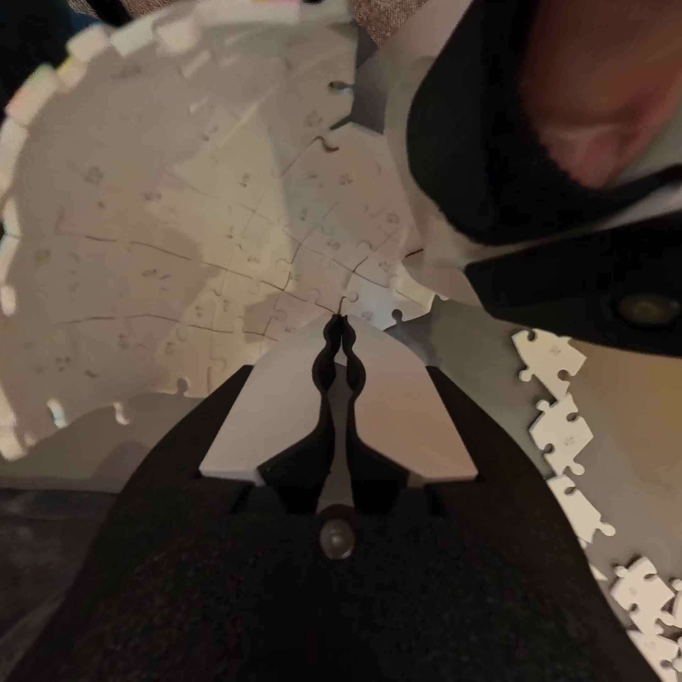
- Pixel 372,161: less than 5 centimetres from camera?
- no
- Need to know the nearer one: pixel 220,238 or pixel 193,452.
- pixel 193,452
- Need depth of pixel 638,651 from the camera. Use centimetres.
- 4.2 centimetres
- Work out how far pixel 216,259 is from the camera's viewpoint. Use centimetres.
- 10.9 centimetres
